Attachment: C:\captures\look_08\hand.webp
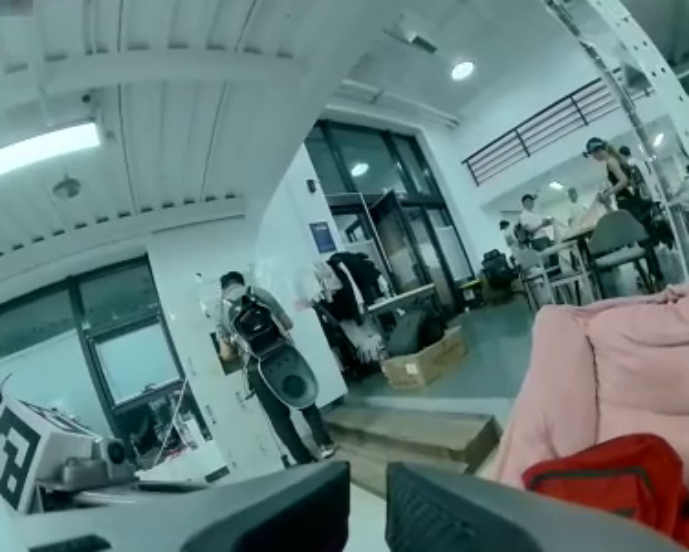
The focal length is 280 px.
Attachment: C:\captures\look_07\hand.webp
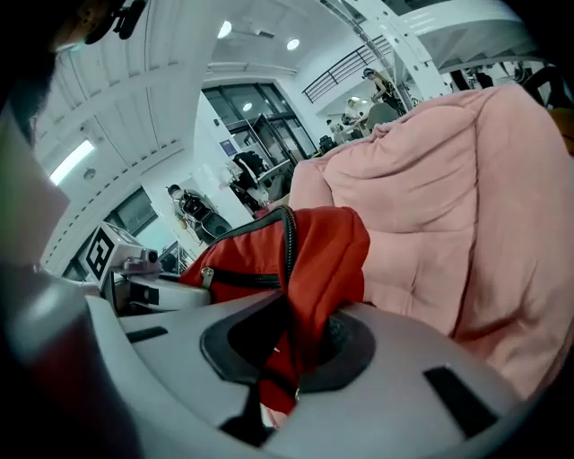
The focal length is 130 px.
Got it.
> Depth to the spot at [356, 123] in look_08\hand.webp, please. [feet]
Approx. 17.1 ft.
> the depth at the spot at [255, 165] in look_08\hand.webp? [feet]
Approx. 9.0 ft.
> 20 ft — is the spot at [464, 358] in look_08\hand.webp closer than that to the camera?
Yes.
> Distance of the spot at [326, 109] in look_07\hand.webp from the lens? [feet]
Approx. 13.7 ft.
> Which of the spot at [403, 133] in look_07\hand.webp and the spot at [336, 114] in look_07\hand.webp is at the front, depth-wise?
The spot at [403, 133] in look_07\hand.webp.
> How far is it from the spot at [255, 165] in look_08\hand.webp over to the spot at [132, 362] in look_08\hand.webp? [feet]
Approx. 7.9 ft.
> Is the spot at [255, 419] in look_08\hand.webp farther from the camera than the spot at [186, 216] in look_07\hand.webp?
Yes.
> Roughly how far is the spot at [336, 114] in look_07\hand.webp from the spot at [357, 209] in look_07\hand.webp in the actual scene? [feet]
Approx. 19.4 ft.
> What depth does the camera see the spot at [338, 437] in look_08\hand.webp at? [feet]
Approx. 6.9 ft.
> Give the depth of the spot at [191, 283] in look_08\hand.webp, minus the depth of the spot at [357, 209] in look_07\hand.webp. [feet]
7.7 ft.
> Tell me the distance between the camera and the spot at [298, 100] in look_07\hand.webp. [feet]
Approx. 13.5 ft.
